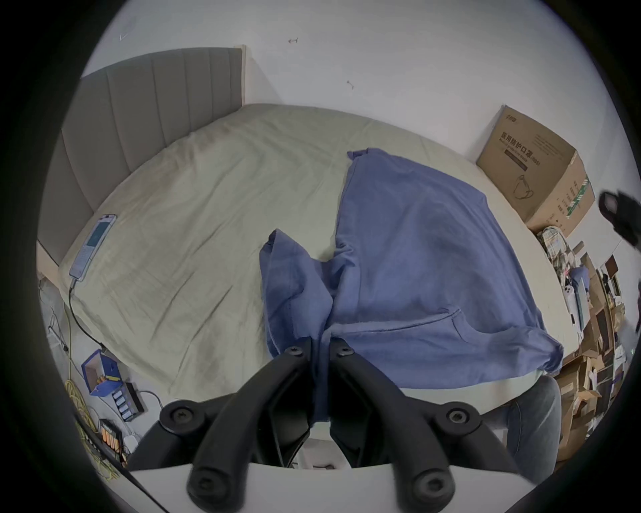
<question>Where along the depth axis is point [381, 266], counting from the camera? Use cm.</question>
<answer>23.4</answer>
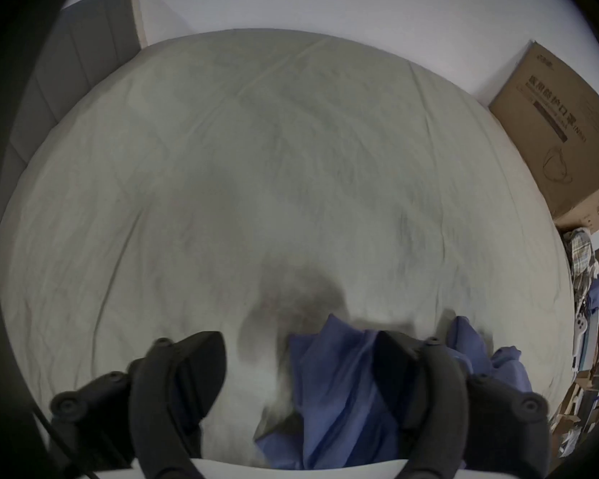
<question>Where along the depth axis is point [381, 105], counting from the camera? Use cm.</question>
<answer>25.1</answer>
